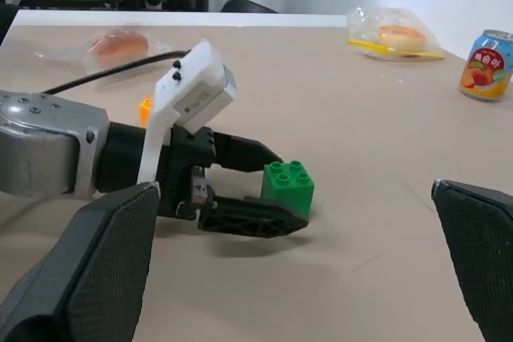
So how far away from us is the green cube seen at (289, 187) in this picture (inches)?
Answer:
The depth is 11 in.
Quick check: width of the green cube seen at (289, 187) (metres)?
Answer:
0.04 m or so.
